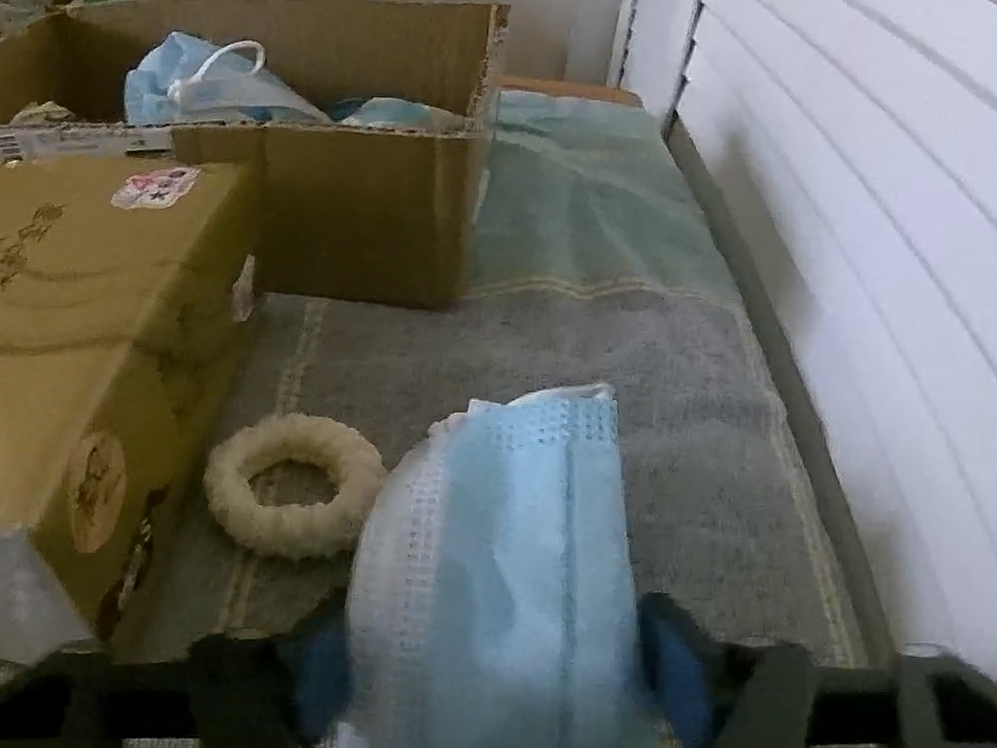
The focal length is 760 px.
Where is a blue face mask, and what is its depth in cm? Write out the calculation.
Pixel: (489, 604)
Endpoints: (347, 601), (634, 596)
Span in the image = sqrt((634 - 347)^2 + (601 - 596)^2) = 287 px
True span ≈ 5.4 cm
Distance = focal length * true span / span in the image = 760 * 5.4 / 287 = 14.3 cm
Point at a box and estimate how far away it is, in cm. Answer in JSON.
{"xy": [365, 217], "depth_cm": 21.9}
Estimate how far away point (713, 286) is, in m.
0.27
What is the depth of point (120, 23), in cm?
29.2
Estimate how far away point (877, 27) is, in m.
0.20
